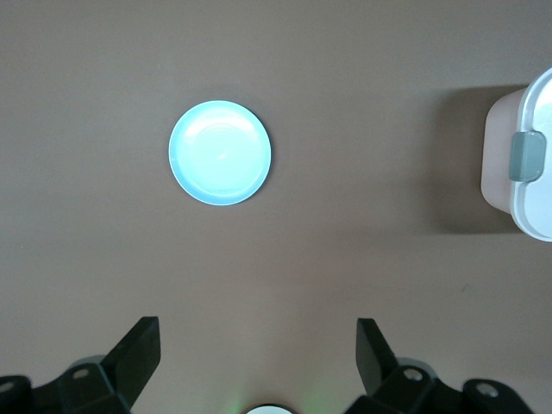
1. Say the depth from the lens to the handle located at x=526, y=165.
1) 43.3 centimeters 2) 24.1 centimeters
1
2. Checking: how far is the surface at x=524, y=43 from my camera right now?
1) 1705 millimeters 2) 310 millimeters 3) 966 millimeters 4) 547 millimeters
4
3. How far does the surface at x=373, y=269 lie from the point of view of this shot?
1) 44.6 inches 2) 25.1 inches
2
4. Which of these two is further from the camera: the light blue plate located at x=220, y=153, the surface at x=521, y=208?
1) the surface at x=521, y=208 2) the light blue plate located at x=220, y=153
2
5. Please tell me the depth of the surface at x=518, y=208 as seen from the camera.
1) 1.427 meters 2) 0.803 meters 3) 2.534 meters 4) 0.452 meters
4
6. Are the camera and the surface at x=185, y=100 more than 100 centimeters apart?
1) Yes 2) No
2
